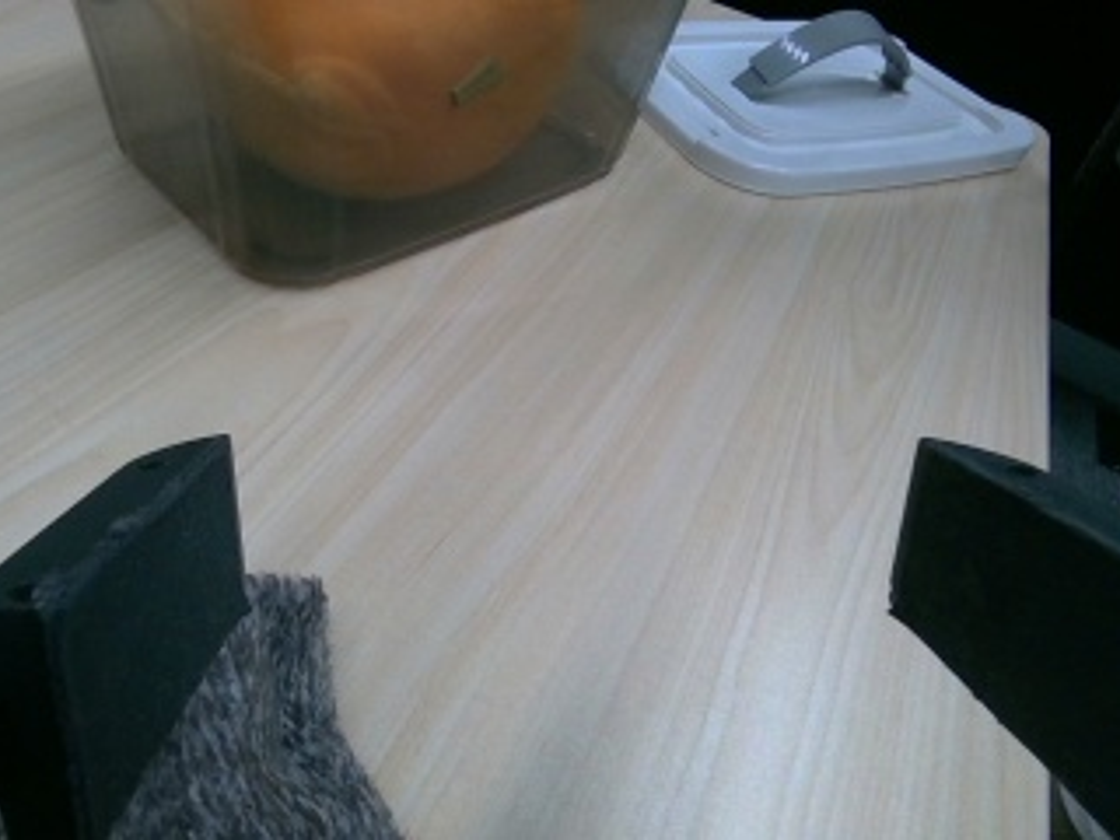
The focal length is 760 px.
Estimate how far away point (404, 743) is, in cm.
16.9
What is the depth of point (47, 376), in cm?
22.2
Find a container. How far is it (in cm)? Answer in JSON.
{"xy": [348, 131], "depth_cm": 23.2}
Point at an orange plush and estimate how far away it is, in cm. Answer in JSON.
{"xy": [383, 96], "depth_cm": 22.9}
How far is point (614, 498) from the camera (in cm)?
22.6
